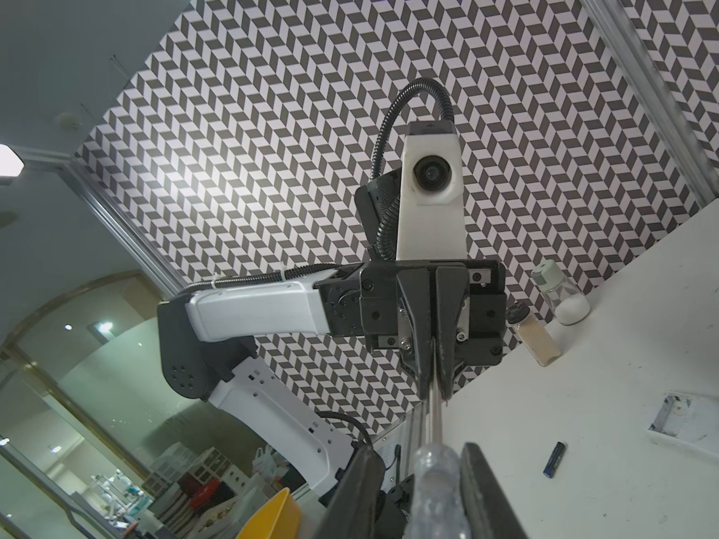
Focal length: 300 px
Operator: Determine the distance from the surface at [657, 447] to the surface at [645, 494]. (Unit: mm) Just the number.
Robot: 47
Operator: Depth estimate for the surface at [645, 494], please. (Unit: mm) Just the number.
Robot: 230
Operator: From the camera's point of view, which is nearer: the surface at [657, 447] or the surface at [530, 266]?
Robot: surface at [657, 447]
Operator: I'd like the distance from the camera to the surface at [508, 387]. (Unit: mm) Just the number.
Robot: 496
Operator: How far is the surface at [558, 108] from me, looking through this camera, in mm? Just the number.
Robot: 543
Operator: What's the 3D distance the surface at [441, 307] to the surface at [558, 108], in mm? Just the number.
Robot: 604
